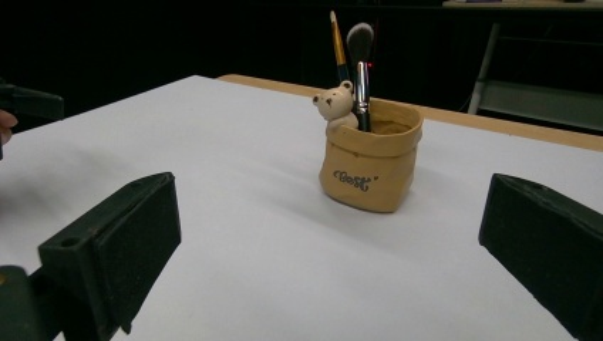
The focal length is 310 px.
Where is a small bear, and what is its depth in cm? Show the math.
Position in the image: (333, 101)
Opposite edges: (332, 89), (337, 125)
Apparent size = sqrt((337 - 332)**2 + (125 - 89)**2) = 36 px
Physical size ~ 2.8 cm
Distance = focal length * physical size / apparent size = 310 * 2.8 / 36 = 24.1 cm
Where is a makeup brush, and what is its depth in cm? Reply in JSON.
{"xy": [360, 34], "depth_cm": 27.0}
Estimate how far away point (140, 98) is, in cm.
56.1
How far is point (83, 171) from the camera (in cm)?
35.9
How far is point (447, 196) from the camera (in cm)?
28.1
